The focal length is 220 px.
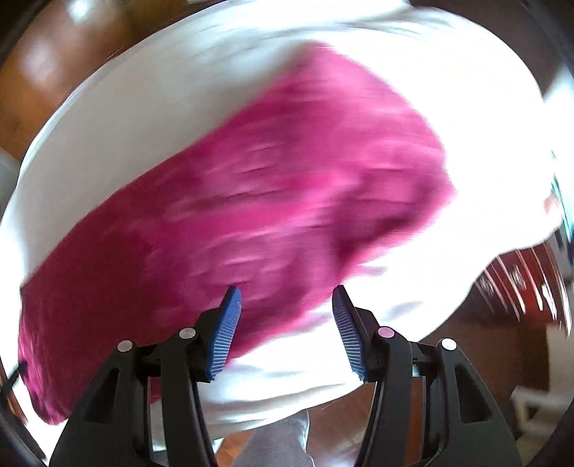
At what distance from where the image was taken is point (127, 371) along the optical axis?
51 millimetres

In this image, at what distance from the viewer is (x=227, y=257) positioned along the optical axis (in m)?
0.20

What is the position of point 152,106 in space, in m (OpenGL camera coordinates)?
(-0.219, 0.218, -0.267)

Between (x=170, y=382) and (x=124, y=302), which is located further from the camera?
(x=124, y=302)

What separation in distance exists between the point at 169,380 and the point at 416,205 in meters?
0.22

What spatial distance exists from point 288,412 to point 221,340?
19.7cm

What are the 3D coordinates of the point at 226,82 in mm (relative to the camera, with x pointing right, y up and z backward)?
(-85, 224, -251)

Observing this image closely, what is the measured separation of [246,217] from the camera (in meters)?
0.20

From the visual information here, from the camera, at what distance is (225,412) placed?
187 millimetres

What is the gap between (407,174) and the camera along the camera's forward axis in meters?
0.18

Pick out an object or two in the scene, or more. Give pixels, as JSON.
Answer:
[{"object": "person", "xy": [283, 442]}, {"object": "white cover", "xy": [413, 294]}, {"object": "pants", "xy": [250, 201]}]

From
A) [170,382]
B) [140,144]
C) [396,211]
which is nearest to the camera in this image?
[170,382]

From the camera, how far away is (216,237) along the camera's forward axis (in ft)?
0.67

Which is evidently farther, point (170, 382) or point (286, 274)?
point (286, 274)

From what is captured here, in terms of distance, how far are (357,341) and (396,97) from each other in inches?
9.42

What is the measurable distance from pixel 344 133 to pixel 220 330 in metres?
0.19

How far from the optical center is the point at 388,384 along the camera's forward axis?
0.166 ft

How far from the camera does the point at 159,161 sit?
242mm
